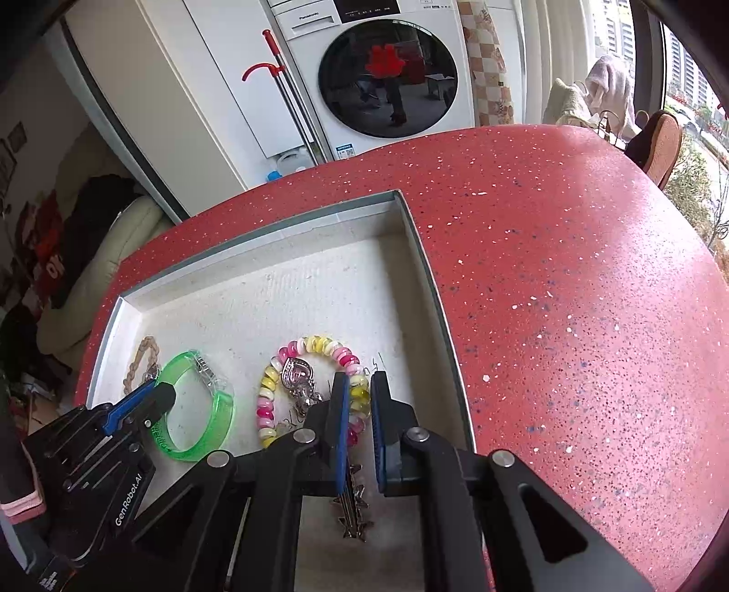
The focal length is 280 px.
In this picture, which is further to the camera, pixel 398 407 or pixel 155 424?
pixel 155 424

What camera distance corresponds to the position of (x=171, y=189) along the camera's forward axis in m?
0.743

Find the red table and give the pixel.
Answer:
(570, 296)

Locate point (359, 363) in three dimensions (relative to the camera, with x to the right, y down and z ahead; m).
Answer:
(0.001, 0.027, 0.146)

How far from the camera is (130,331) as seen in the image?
224 millimetres

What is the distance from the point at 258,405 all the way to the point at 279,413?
0.49 inches

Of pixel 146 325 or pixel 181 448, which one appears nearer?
pixel 181 448

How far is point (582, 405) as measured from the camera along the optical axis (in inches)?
4.01

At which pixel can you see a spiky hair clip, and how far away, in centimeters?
[353, 515], 10.2 centimeters

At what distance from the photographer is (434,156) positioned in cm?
24.0

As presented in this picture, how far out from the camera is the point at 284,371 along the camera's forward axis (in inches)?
5.82

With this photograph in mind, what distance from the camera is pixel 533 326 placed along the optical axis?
13.2 cm

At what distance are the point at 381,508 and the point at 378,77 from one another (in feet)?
3.583

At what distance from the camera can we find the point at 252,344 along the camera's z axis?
0.566 feet

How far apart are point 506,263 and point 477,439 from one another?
0.107 m

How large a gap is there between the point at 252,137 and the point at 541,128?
103.1 centimetres

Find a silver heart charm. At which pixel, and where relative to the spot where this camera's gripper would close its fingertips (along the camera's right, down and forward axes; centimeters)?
(296,371), offset (-3.3, -0.4, 1.7)

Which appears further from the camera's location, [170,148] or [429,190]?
[170,148]

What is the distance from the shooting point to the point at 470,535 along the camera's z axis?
38 millimetres

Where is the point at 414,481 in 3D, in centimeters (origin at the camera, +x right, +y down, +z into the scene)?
(1.5, 4.4, 6.2)
